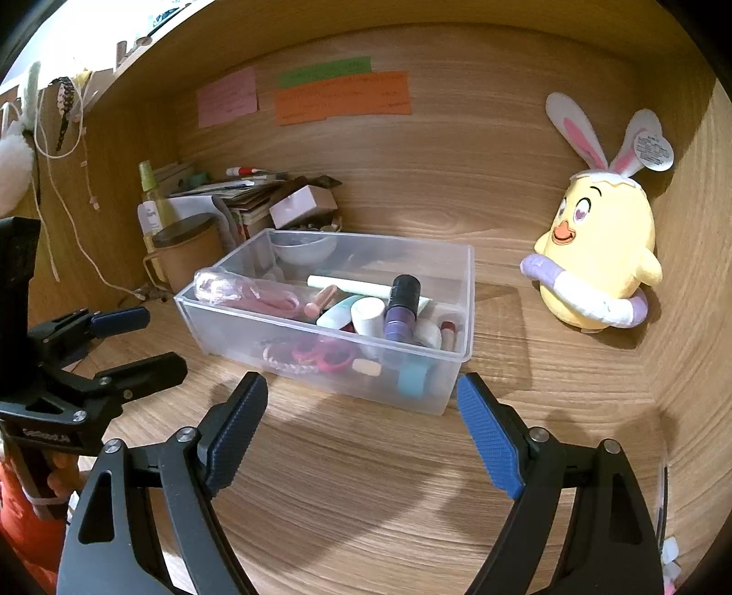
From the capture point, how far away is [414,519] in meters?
0.138

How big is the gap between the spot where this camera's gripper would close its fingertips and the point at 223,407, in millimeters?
66

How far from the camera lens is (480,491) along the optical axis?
0.480ft

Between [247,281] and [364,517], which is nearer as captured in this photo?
[364,517]

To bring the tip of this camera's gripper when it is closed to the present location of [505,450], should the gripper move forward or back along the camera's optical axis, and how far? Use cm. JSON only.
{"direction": "back", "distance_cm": 6.2}

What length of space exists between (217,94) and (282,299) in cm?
41.4

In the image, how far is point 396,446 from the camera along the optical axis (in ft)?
0.606

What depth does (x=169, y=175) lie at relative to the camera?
0.380m

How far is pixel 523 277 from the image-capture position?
0.351m

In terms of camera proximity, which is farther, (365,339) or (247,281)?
(247,281)

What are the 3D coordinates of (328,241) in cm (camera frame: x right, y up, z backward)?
(-3.8, 7.3, -32.2)

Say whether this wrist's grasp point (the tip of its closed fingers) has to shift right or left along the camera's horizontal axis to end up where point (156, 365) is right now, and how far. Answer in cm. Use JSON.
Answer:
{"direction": "left", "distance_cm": 10.4}

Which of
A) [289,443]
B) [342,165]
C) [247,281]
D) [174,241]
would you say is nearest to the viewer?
[289,443]

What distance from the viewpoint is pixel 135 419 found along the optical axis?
0.199m

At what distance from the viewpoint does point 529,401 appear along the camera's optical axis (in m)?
0.197

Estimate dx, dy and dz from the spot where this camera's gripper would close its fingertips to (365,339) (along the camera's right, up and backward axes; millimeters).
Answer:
(1, 15, -45)

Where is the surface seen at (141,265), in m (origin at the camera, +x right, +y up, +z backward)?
(-0.422, 0.075, -0.418)

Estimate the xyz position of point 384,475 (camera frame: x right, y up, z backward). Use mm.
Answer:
(16, -116, -167)

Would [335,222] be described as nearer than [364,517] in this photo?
No

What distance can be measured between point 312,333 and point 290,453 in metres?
0.093

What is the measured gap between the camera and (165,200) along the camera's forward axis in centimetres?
32.0

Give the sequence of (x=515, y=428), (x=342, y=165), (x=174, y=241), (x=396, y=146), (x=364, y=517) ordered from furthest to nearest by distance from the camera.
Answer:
1. (x=342, y=165)
2. (x=396, y=146)
3. (x=174, y=241)
4. (x=364, y=517)
5. (x=515, y=428)

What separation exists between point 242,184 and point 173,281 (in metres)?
0.157

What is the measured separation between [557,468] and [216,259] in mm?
378

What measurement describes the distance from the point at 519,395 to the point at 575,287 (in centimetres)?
10.8

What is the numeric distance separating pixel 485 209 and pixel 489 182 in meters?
0.039

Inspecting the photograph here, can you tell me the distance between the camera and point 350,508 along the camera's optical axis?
0.487 ft
